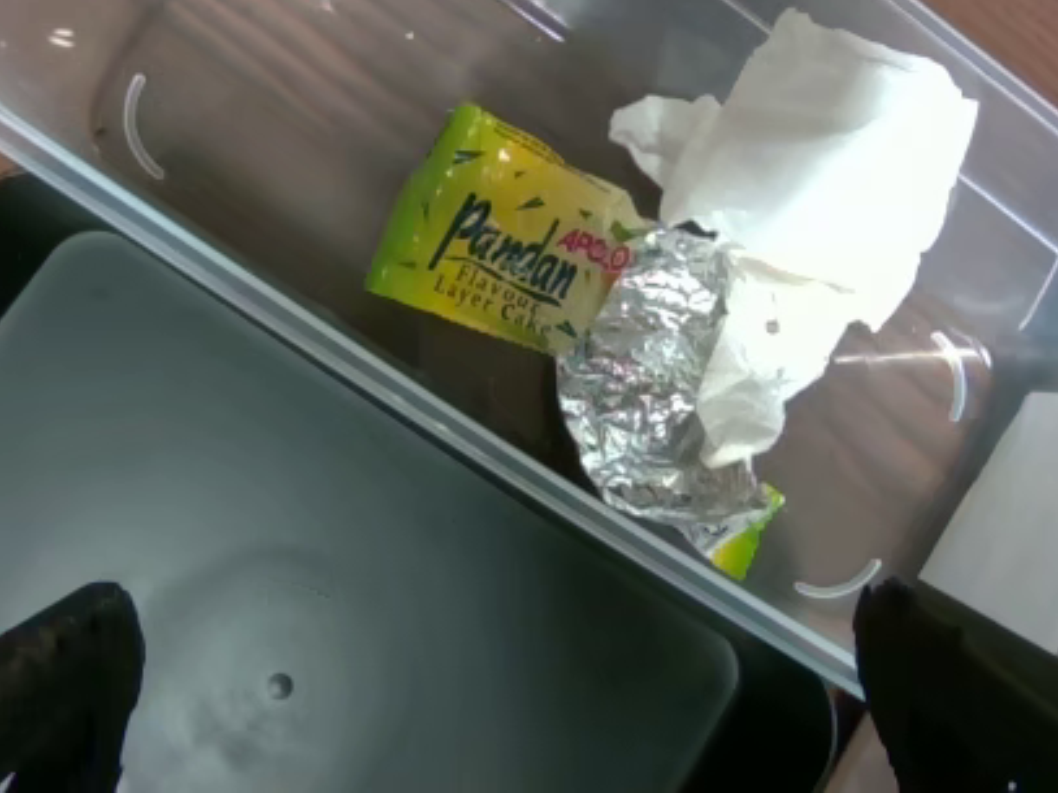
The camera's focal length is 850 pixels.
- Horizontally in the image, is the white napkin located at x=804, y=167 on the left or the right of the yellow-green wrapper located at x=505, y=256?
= right
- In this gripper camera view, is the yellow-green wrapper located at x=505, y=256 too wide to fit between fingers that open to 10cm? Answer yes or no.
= no
